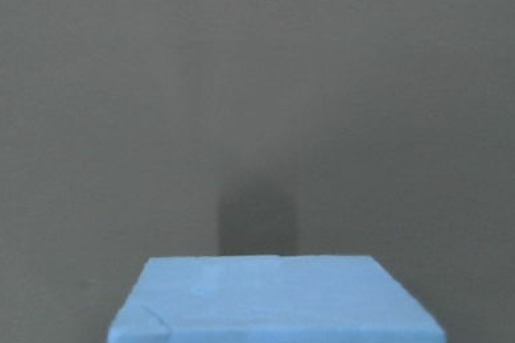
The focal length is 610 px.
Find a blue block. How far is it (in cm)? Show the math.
Pixel: (214, 334)
Edge pixels: (108, 334), (444, 334)
Apparent span = 444 - 108 = 336 px
Real span ~ 6.1 cm
Distance = focal length * real span / apparent span = 610 * 6.1 / 336 = 11.1 cm
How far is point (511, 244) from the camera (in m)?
0.20
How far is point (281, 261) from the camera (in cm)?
15.1
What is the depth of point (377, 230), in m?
0.20
